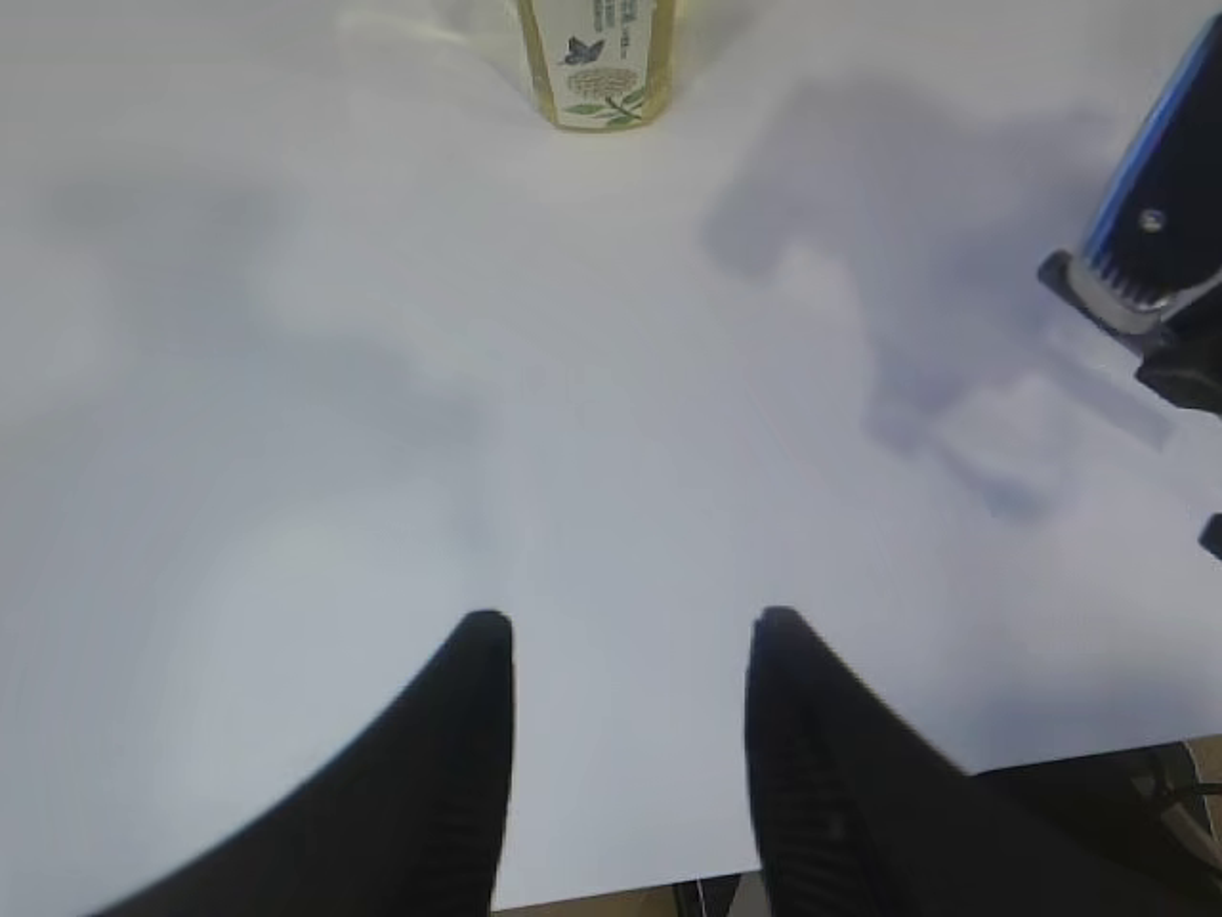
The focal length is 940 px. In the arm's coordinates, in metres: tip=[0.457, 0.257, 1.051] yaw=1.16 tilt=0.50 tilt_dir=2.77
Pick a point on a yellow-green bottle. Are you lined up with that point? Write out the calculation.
Yellow-green bottle: pixel (600, 52)
Where the gripper would land: (632, 590)
Error right in the picture: about -0.014 m
Error up in the picture: about 0.204 m
Picture right, in the arm's axes = (cos(yaw), sin(yaw)) = (cos(1.16), sin(1.16)) = (0.399, 0.917)
Picture up, in the arm's axes = (-sin(yaw), cos(yaw)) = (-0.917, 0.399)
Move = error right * picture right + error up * picture up = -0.014 * (0.399, 0.917) + 0.204 * (-0.917, 0.399) = (-0.193, 0.069) m
Goal = tip + move = (0.457, 0.257) + (-0.193, 0.069) = (0.264, 0.326) m
Distance to move = sqrt((-0.193)^2 + 0.069^2) = 0.205 m
Lined up (within 0.02 m)? 0.205 >= 0.02, so no
